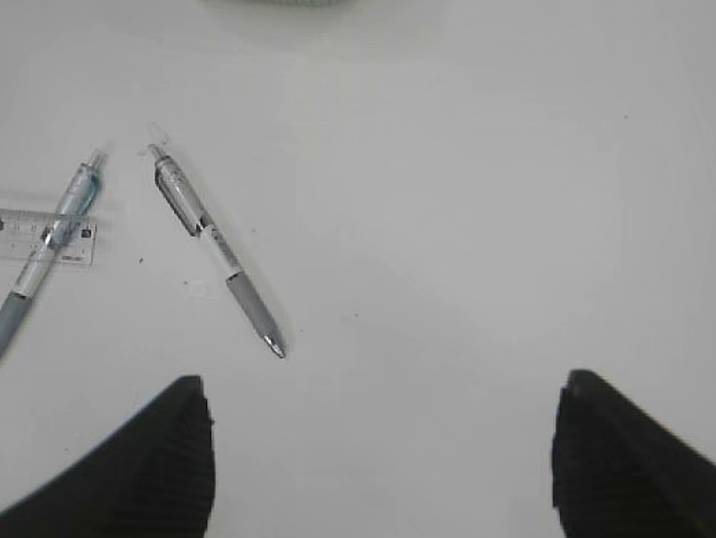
Operator: closest to fingertips? the grey pen located at (217,251) / the blue pen located at (38,264)
Robot: The grey pen
